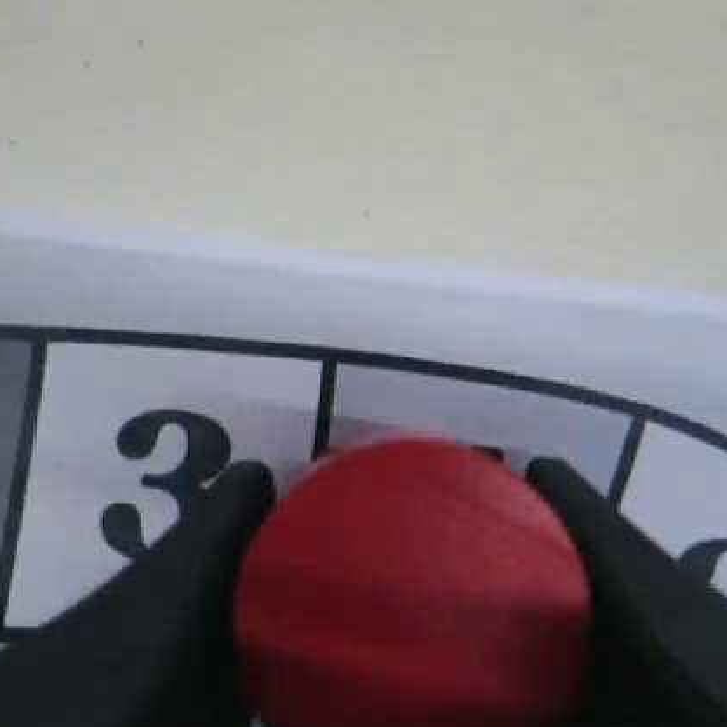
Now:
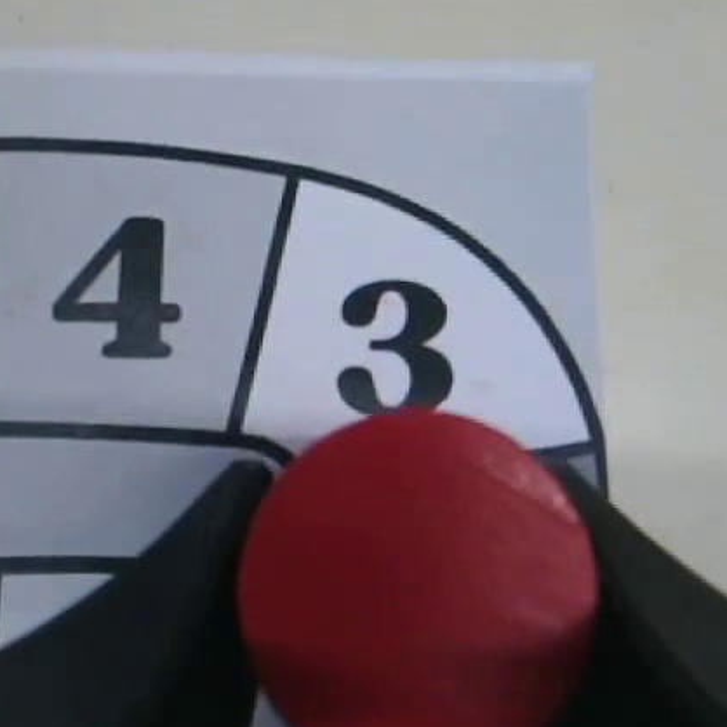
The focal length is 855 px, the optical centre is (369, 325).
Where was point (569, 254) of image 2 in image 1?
out of view
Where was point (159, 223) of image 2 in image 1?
[498, 453]
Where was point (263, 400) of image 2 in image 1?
hidden
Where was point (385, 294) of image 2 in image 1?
[725, 554]
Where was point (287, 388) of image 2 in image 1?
hidden
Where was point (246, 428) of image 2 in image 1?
hidden
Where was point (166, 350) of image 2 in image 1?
hidden
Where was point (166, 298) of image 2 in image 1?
hidden
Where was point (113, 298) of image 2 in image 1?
hidden
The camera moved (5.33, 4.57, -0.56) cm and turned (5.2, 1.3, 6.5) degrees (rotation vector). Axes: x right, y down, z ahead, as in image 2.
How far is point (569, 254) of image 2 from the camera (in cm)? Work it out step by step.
In image 1: out of view, so can't triangulate
Depth by eye ≈ 13.9 cm
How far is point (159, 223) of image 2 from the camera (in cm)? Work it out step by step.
In image 1: (498, 453)
Lens distortion: small
Corrected for the turn = (498, 453) rotated by (-5.2, -1.3, -6.5) degrees = (499, 518)
Parallax in x = 499 - 159 = 340 px
Pixels from centre = 499 - 369 = 130 px
Depth = (focal length · move right - pixels from centre · move ahead) / parallax = (855 · 5.33 - 130 · (-0.56)) / 340 = (4557.15 - (-72.8)) / 340 = 4629.95 / 340 = 13.6 cm
